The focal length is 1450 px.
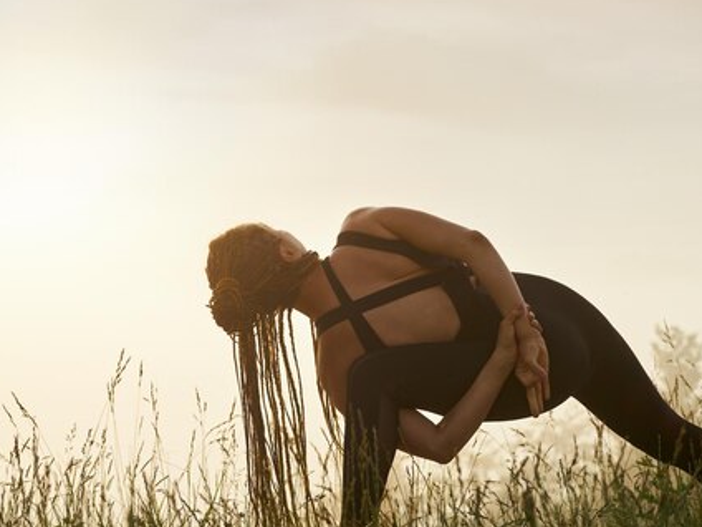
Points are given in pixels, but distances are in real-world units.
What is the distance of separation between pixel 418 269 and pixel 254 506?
1.42 m

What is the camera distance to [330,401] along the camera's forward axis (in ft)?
22.6

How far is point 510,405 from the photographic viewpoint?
650 cm

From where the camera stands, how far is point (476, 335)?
6535 millimetres

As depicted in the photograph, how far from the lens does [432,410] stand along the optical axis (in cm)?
645

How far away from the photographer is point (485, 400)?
629 cm

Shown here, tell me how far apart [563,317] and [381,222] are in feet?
3.28

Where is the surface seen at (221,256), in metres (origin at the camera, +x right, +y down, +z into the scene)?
(-0.61, -0.03, 6.83)

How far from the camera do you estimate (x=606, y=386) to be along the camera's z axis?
7.00m

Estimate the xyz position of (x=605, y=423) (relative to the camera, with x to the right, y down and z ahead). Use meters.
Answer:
(1.25, 0.79, 7.17)

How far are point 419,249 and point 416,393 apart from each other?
678 millimetres

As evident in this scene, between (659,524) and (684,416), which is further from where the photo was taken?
(684,416)

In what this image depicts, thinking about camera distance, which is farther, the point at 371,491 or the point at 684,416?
the point at 684,416

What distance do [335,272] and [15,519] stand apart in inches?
76.5

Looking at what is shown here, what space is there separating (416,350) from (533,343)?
0.51 metres

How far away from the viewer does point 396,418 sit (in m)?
6.26

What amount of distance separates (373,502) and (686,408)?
114 inches

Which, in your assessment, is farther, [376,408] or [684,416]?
[684,416]

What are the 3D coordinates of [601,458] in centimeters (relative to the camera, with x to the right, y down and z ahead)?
(121, 93, 699)

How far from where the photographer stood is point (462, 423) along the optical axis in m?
6.26

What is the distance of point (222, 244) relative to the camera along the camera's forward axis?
684cm
